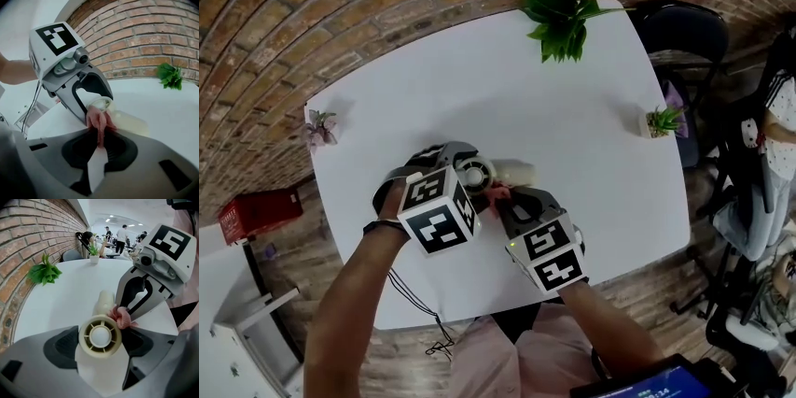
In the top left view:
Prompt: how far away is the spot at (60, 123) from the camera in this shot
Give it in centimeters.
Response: Around 18.1 cm.

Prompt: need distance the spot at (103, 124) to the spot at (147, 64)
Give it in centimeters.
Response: Around 37.0 cm.

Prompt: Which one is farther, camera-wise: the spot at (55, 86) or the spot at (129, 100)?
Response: The spot at (129, 100).

